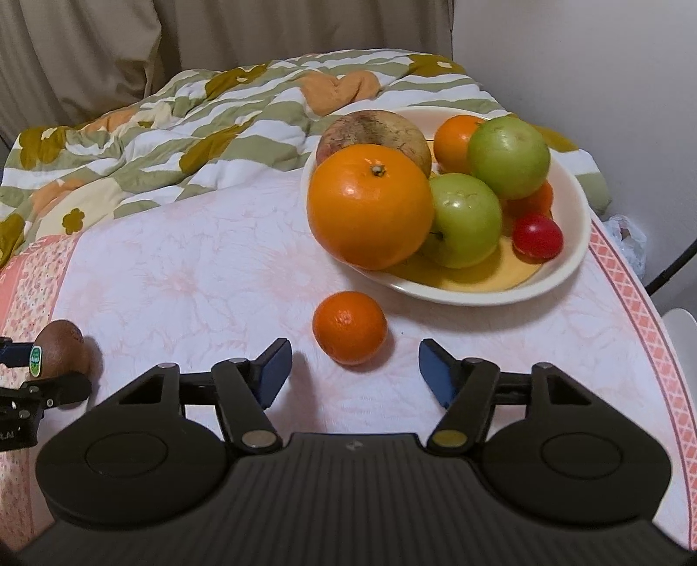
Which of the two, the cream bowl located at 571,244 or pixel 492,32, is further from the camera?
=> pixel 492,32
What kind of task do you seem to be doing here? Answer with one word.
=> Grasping
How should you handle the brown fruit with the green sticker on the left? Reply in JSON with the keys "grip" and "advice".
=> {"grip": "gentle", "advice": "Close slowly around its middle and avoid squeezing, since soft fruit bruises easily."}
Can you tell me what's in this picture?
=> A black two-fingered gripper reaches towards a small orange fruit on a pale tablecloth, with a bowl of mixed fruit behind it, another gripper holding a brown fruit at the left, and patterned bedding in the background.
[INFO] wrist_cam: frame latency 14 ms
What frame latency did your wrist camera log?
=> The logged frame latency was 14 ms.
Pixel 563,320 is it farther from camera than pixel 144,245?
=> No.
